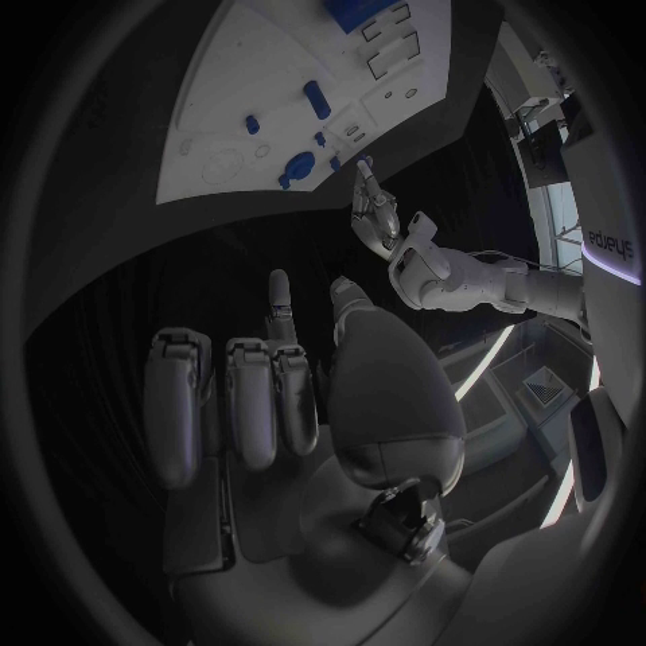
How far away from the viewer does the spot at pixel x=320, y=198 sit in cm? 55 cm.
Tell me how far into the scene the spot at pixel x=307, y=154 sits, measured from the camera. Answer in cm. 27 cm.
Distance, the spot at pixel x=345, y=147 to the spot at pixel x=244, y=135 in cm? 25 cm.
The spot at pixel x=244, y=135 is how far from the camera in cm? 15 cm.
